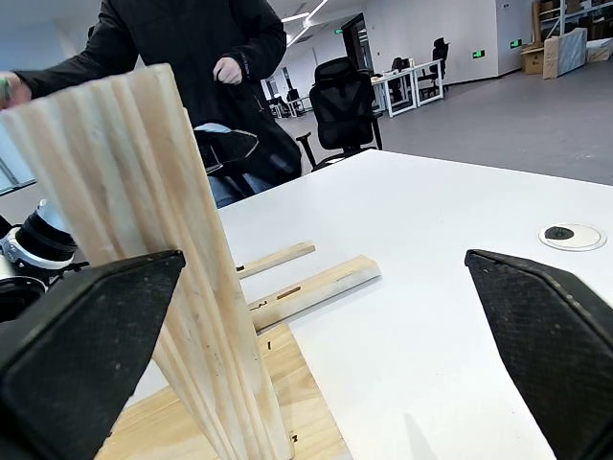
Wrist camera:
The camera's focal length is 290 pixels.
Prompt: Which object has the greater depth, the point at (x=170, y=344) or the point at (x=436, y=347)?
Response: The point at (x=436, y=347)

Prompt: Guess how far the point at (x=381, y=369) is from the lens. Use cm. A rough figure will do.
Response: 25 centimeters

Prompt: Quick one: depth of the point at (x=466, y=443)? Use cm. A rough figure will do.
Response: 19 centimeters

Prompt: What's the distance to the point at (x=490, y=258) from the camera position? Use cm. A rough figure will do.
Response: 9 centimeters

